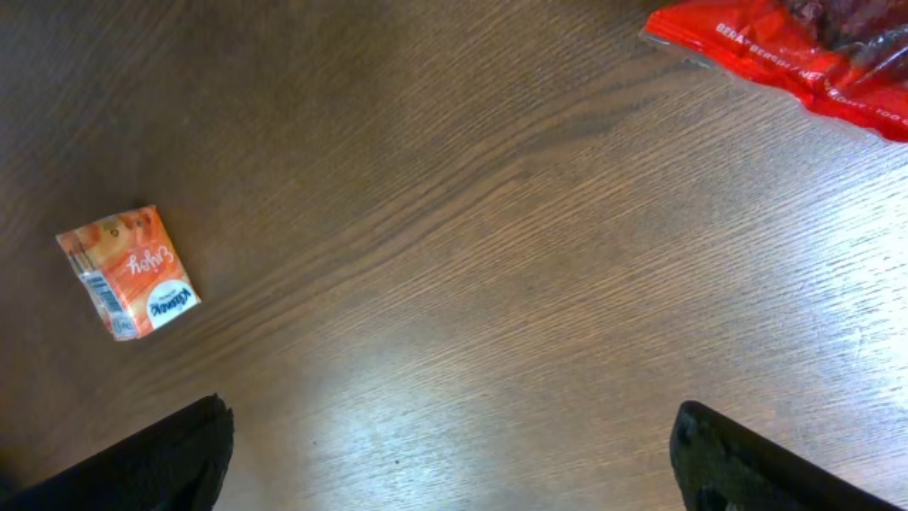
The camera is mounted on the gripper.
Prompt: Looking at the front of a transparency of this image, is the red snack packet seen at (820, 48) on the right or left of the orange pack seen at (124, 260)?
Response: right

Prompt: If the photo is cropped starting at the upper edge, would the orange pack be removed before the red snack packet seen at (820, 48)?
Response: no

Prompt: If the frame were rotated by one half-turn, where would the orange pack sit relative to the red snack packet seen at (820, 48), left or right?
Response: right

Prompt: Imagine walking toward the camera from a point far beyond both objects along its line of sight. Which would you reach first, the orange pack or the red snack packet seen at (820, 48)?
Response: the orange pack

Prompt: Relative to the orange pack, does the red snack packet seen at (820, 48) belong to the background or the foreground of the shot?
Response: the foreground

